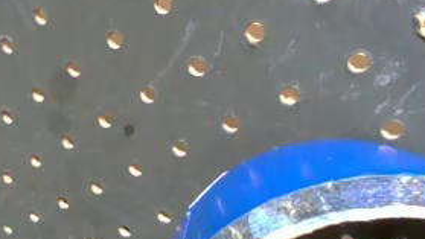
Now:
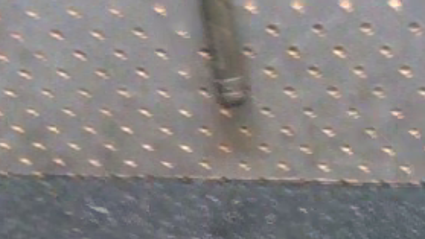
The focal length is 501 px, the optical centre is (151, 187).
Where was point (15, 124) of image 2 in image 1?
out of view
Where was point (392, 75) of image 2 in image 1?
out of view
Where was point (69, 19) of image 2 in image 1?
out of view
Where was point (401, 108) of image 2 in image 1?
out of view
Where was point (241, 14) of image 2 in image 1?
out of view
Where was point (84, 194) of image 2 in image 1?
out of view
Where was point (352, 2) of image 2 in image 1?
out of view
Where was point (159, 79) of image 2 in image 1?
out of view
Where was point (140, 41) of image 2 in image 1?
out of view
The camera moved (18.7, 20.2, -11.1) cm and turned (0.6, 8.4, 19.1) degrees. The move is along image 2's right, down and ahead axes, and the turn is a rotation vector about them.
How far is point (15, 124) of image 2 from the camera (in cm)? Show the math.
Match in image 1: out of view, so can't triangulate
Depth by eye: about 34.4 cm
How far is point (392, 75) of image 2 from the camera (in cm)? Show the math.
Match in image 1: out of view, so can't triangulate
Depth by eye: about 28.5 cm
